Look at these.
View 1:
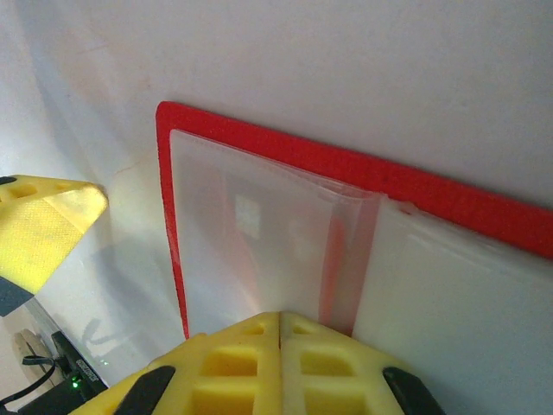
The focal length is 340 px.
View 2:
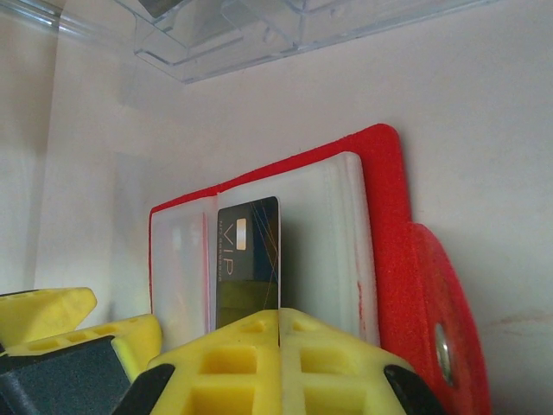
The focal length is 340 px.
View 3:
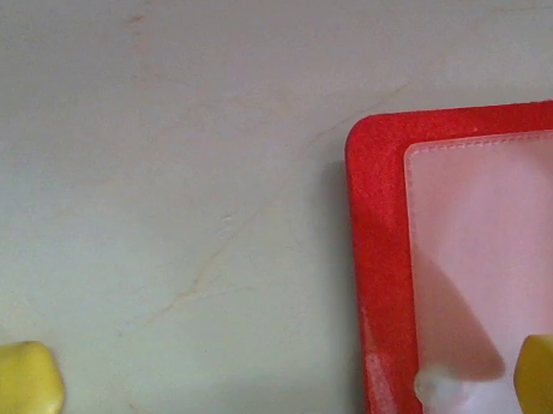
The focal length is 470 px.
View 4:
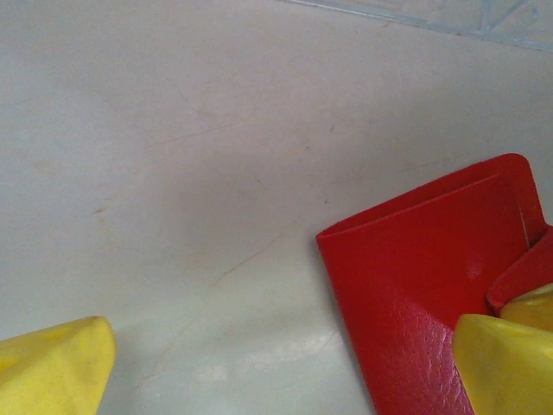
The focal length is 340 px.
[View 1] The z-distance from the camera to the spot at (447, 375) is 69 mm.
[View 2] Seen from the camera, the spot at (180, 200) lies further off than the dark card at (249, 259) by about 77 mm.
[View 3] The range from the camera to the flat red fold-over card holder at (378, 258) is 91 mm.
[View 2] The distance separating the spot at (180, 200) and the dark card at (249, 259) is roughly 91 mm.
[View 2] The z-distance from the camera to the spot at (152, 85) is 240 mm.
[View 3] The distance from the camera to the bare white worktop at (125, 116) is 95 mm.
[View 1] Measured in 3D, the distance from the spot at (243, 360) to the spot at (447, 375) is 42 mm.
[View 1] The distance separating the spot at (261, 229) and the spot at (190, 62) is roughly 48 mm.
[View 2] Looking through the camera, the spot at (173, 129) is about 206 mm away.
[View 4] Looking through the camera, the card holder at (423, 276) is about 118 mm away.
